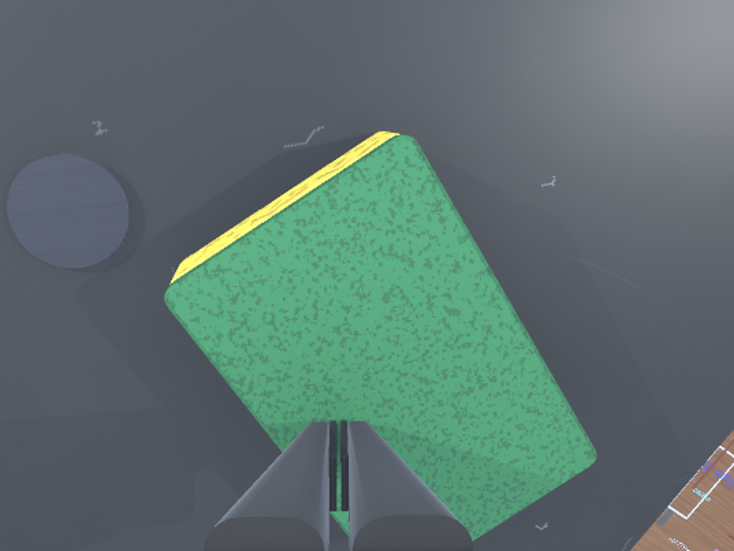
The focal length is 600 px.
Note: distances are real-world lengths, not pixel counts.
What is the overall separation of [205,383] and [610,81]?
0.405 ft

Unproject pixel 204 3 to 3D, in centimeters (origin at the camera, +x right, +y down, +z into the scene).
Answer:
(-3.5, -5.8, 12.7)

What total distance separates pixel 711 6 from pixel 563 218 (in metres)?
0.060

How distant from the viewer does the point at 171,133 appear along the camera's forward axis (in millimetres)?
132

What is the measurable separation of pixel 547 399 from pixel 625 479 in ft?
0.205

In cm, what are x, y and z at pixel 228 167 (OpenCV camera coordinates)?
(-3.2, -2.5, 13.6)

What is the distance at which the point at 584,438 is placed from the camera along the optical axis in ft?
0.468

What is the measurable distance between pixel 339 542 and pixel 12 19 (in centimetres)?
15.1

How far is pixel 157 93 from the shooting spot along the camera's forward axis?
0.130 m

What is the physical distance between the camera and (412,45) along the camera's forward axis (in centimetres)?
13.6

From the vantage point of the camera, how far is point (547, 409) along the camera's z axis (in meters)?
0.139

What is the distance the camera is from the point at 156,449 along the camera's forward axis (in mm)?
152

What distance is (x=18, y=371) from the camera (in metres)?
0.140

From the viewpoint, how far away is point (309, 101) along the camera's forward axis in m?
0.136

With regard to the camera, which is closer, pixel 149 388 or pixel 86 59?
pixel 86 59
